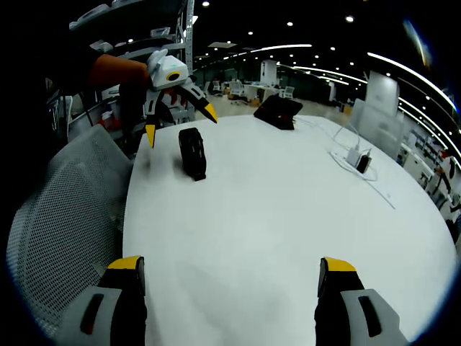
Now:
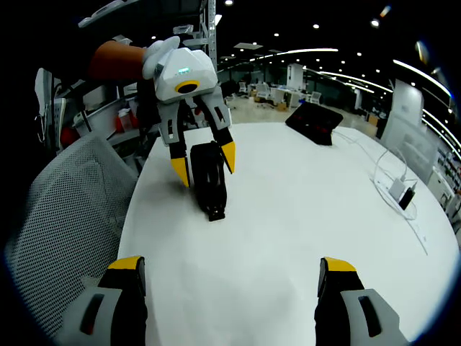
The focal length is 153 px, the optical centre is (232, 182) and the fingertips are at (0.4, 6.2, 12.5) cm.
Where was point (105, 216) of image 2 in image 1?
[105, 211]
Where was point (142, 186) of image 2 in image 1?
[135, 182]
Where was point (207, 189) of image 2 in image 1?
[193, 161]
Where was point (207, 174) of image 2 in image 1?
[192, 147]
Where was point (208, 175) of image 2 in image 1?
[193, 147]
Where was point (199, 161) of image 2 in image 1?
[186, 139]
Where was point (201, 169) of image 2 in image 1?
[187, 145]
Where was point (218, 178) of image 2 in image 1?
[200, 151]
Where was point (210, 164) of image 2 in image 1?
[194, 140]
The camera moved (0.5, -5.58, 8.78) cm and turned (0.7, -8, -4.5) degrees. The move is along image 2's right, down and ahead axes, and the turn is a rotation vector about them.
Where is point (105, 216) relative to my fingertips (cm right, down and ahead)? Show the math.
Same point in image 1: (105, 211)
Lens distortion: too large to triangulate
Depth by eye ≈ 20.1 cm
Right of the camera ≈ -23.1 cm
Down from the camera ≈ 6.1 cm
Offset = (right, down, depth) - fingertips = (-23.1, 6.1, 20.1) - (0.4, 6.2, 12.5) = (-23.5, -0.1, 7.6) cm
Between the fingers? no
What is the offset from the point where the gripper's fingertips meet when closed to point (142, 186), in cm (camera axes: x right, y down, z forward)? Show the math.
Same point in image 1: (135, 182)
Lens distortion: too large to triangulate
Depth by eye ≈ 26.8 cm
Right of the camera ≈ -18.1 cm
Down from the camera ≈ 0.7 cm
Offset = (right, down, depth) - fingertips = (-18.1, 0.7, 26.8) - (0.4, 6.2, 12.5) = (-18.5, -5.5, 14.3) cm
Between the fingers? no
